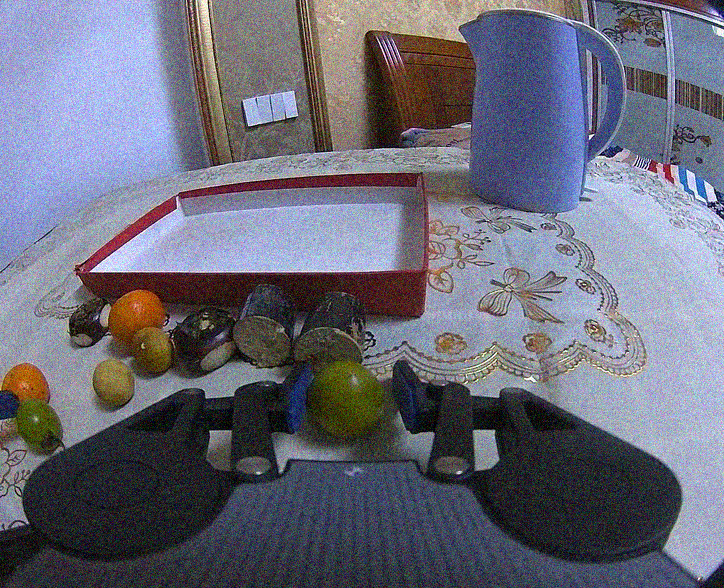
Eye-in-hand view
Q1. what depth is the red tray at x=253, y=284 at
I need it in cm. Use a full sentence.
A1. Relative to the camera, the red tray at x=253, y=284 sits at a depth of 20.5cm.

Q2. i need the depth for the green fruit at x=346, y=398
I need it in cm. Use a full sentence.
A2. From the viewpoint of this photo, the green fruit at x=346, y=398 is 11.8cm away.

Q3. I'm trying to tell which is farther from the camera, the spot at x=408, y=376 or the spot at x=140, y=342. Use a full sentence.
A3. As for the spot at x=408, y=376 and the spot at x=140, y=342, the farther away is the spot at x=140, y=342.

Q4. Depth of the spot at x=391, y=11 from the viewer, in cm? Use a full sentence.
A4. Seen from the camera, the spot at x=391, y=11 lies at a depth of 97.9cm.

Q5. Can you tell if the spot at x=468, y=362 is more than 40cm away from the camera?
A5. No.

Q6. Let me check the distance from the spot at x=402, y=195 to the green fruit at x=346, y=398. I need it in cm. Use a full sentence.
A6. In the real scene, the spot at x=402, y=195 and the green fruit at x=346, y=398 are separated by 27.0cm, point to point.

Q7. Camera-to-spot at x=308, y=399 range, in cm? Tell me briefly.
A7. The spot at x=308, y=399 appears at a camera distance of 12.5cm.

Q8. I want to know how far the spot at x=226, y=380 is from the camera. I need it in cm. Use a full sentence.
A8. Relative to the camera, the spot at x=226, y=380 sits at a depth of 17.6cm.

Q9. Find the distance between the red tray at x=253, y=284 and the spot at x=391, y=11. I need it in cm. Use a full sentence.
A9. The red tray at x=253, y=284 and the spot at x=391, y=11 are 134.2cm apart.

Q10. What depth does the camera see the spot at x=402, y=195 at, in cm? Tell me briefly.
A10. The spot at x=402, y=195 sits 34.4cm from the camera.

